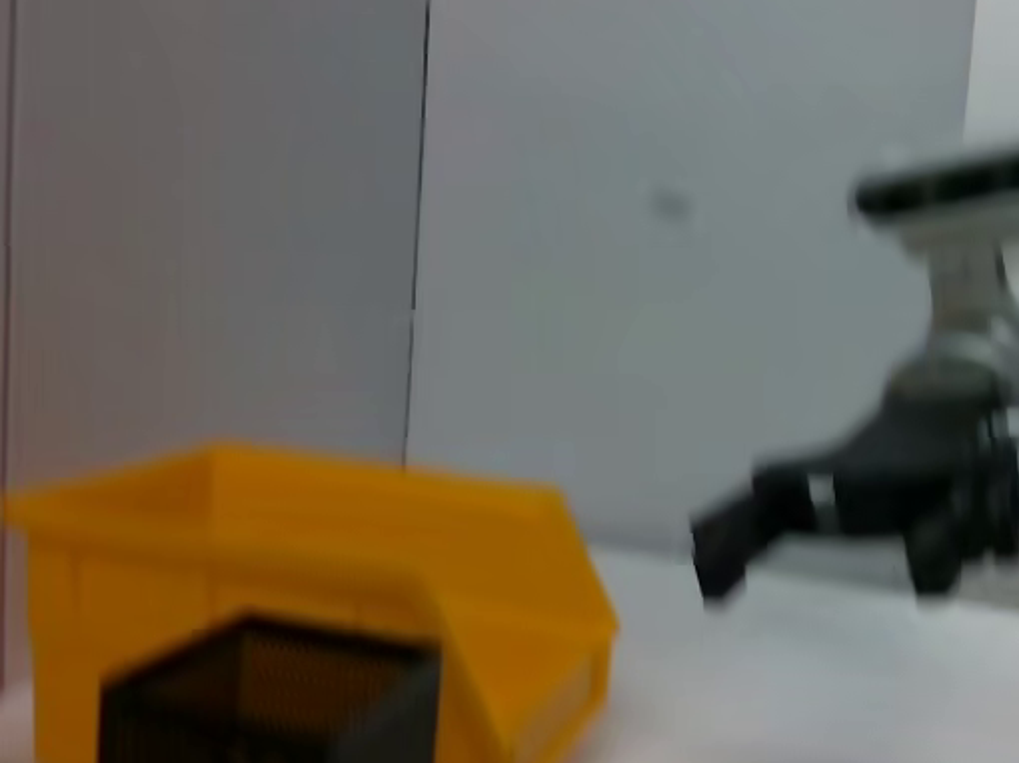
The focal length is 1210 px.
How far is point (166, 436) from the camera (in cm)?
67.5
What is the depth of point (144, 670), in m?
0.350
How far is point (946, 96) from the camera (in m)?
0.842
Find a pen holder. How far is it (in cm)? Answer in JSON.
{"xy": [270, 724], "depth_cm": 32.0}
